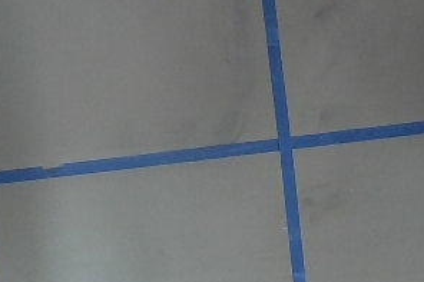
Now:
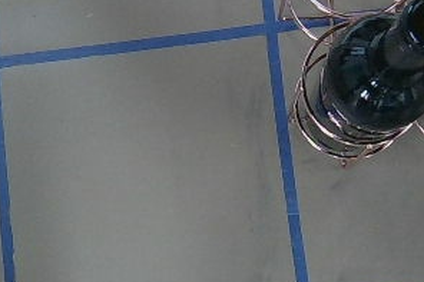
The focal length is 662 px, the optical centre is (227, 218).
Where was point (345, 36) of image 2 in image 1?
out of view
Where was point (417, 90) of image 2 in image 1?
out of view
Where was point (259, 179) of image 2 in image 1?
[237, 5]
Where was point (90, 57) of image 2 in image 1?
out of view
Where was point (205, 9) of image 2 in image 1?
out of view
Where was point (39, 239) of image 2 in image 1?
out of view
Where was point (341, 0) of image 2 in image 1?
out of view
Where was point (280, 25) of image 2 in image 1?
out of view
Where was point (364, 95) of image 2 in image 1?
out of view
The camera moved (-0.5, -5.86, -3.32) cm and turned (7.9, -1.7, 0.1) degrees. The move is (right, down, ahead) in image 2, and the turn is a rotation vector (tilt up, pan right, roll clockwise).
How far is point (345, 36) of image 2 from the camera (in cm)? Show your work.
In image 1: out of view, so can't triangulate
Depth ≈ 39.6 cm
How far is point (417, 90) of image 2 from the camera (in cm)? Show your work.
In image 1: out of view, so can't triangulate
Depth ≈ 38.3 cm
